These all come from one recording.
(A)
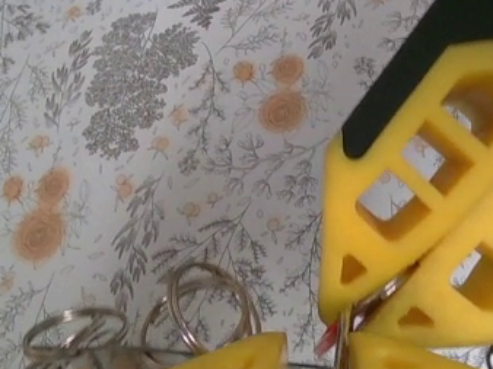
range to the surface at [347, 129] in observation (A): 9.7 cm
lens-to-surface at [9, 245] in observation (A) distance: 48.5 cm
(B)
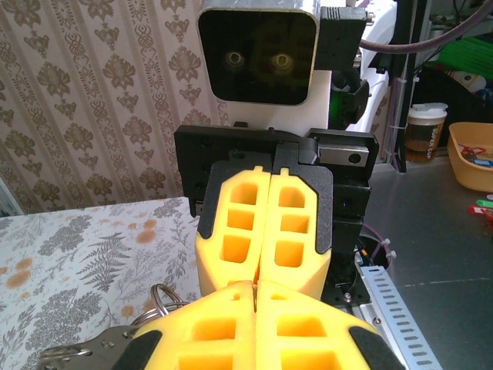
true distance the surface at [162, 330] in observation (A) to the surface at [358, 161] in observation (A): 34.7 cm
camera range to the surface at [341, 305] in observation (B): 45.0 cm
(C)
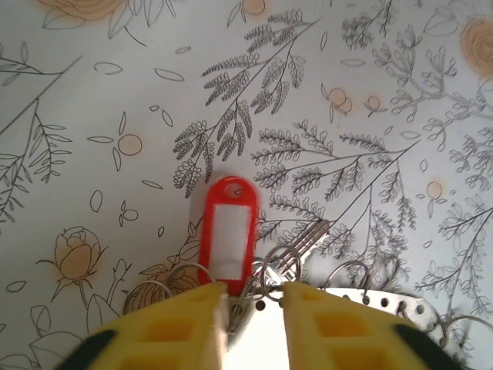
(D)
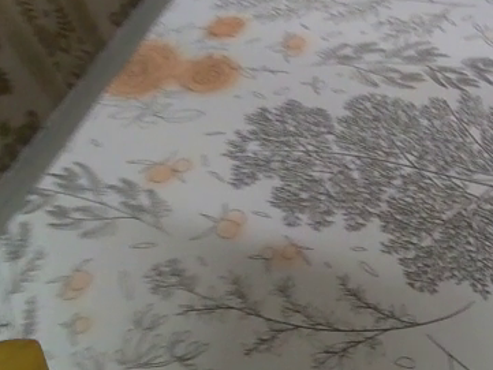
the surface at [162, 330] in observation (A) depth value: 41.8 cm
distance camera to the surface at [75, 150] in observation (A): 50.6 cm
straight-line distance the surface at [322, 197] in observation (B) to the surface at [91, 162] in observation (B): 76.0 cm
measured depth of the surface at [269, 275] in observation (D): 22.0 cm
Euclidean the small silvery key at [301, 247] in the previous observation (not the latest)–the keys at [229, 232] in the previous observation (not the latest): 3.4 cm
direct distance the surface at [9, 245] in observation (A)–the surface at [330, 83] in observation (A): 29.2 cm
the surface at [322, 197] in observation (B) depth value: 12.0 cm
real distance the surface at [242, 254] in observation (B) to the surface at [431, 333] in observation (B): 42.6 cm
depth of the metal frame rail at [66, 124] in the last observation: 29.2 cm
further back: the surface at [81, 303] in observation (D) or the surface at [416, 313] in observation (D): The surface at [81, 303] in observation (D)
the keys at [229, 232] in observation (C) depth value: 12.3 cm
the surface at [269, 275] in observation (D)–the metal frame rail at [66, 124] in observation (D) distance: 14.5 cm
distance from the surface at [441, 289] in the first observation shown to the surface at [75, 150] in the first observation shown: 44.9 cm
